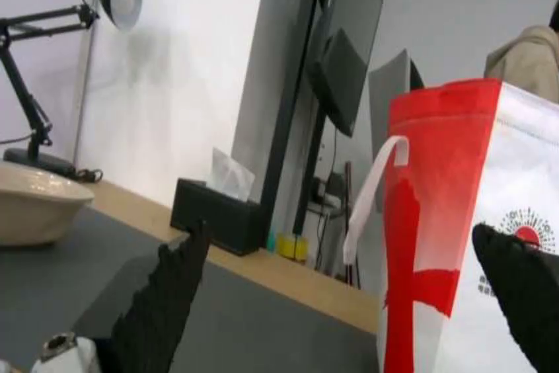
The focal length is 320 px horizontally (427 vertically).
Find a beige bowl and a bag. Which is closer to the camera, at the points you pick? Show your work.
Beige bowl: pixel (40, 202), depth ≈ 42.4 cm
Bag: pixel (479, 151), depth ≈ 25.8 cm
Compare the depths: 25.8 < 42.4
Closer: bag
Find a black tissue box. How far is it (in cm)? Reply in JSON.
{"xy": [234, 220], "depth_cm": 75.8}
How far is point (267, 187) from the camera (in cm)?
104.4
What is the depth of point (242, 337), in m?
0.451
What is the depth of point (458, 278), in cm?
25.3
